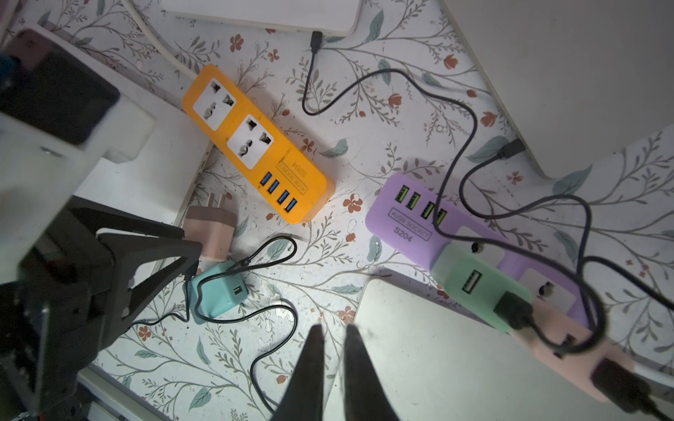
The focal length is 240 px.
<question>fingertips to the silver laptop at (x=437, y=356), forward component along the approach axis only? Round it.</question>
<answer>Approx. 6cm</answer>
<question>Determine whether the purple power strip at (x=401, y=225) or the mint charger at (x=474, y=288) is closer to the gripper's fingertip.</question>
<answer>The mint charger</answer>
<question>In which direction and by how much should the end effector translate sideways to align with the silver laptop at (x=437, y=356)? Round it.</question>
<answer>Right: 8cm</answer>
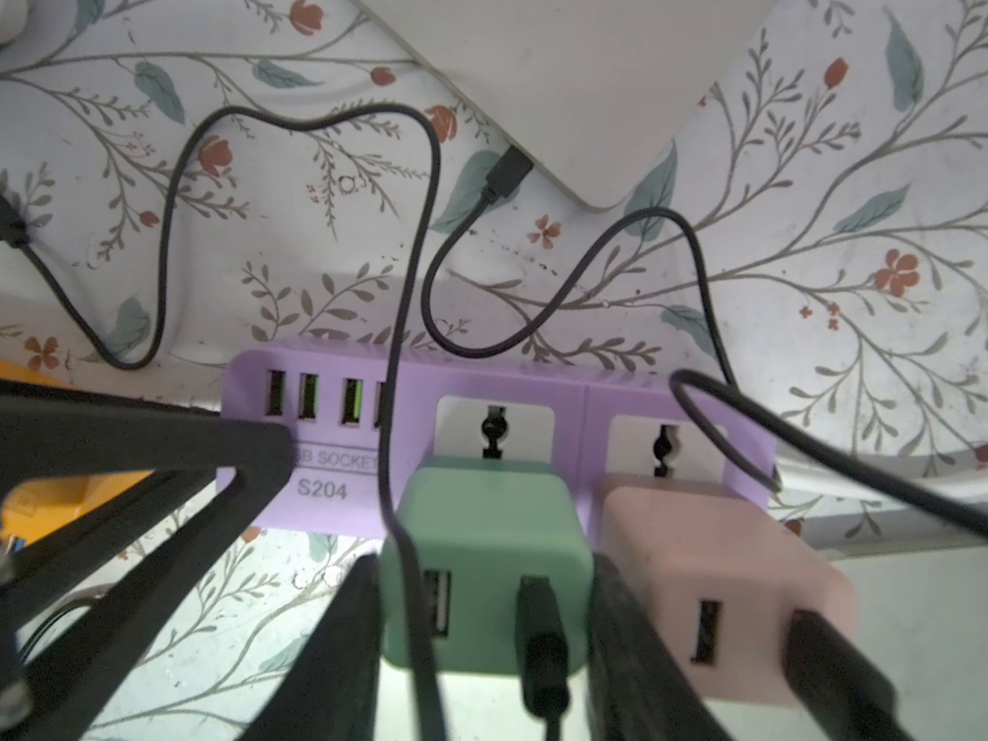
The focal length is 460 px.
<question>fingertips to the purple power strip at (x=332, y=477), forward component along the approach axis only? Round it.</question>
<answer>Approx. 4cm</answer>
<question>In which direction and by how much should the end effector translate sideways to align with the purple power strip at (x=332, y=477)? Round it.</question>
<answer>Left: 4cm</answer>
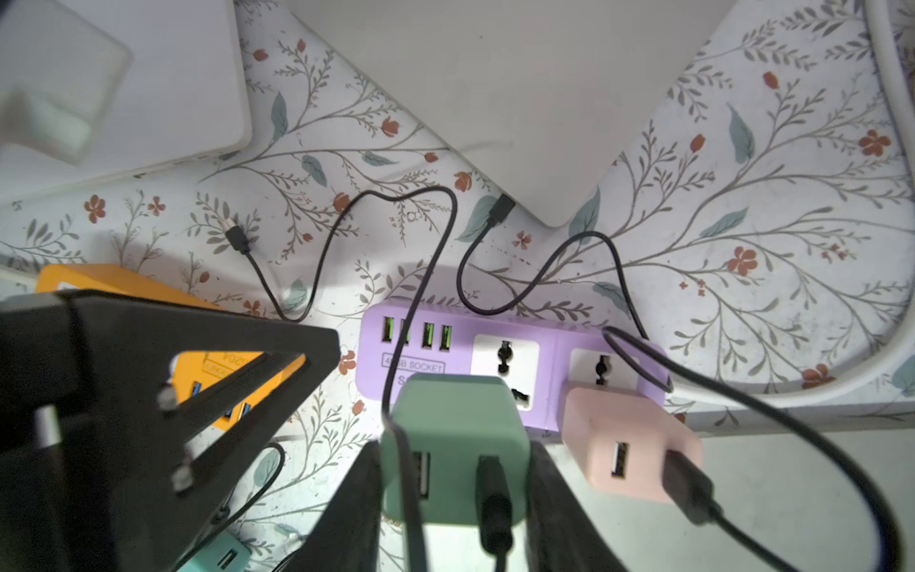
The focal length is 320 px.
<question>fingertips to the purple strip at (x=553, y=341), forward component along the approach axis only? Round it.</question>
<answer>Approx. 7cm</answer>
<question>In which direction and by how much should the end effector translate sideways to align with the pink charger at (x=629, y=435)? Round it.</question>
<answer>Right: 6cm</answer>
